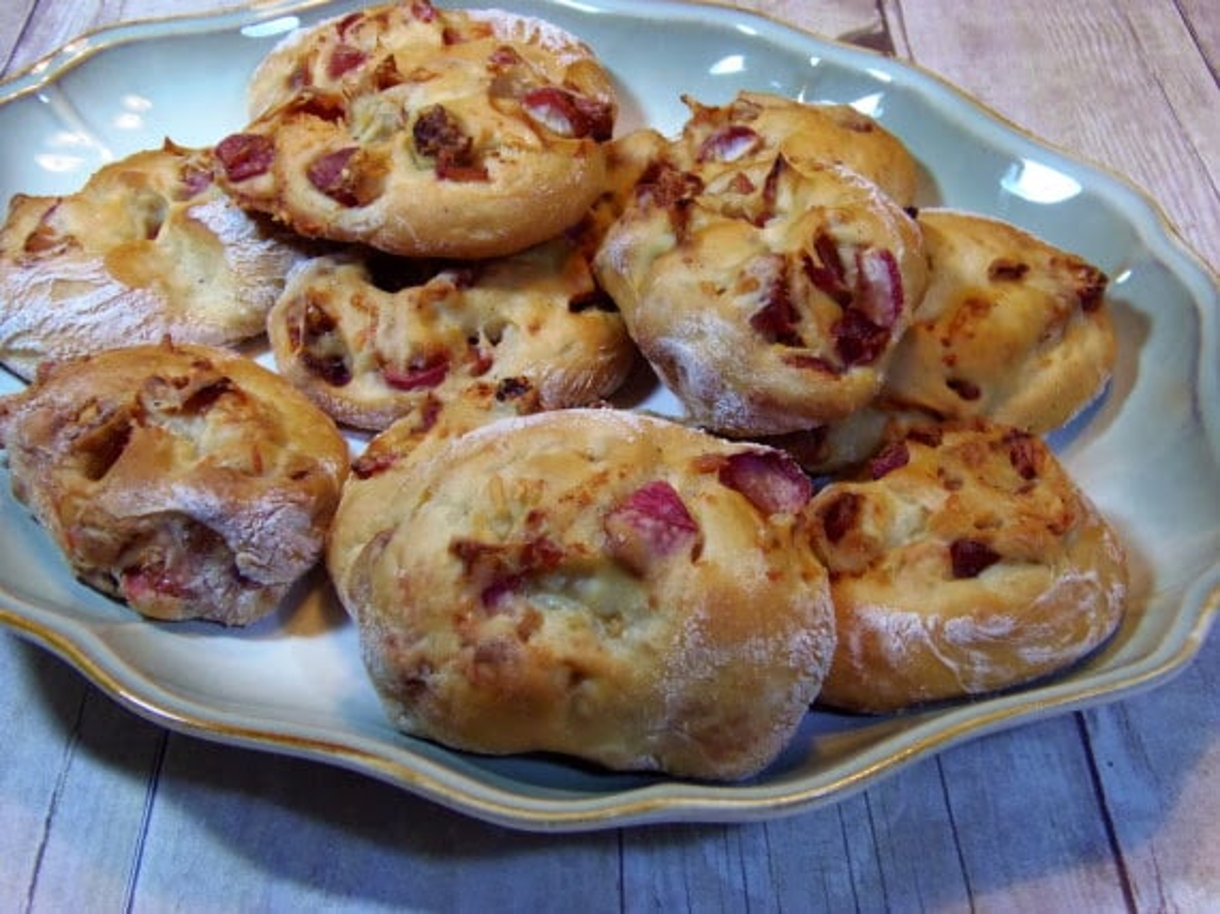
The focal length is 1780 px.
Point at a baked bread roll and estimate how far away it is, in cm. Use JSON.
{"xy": [589, 593], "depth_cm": 34.8}
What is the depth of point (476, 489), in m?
0.360
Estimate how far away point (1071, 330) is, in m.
0.428
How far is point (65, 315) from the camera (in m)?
0.435
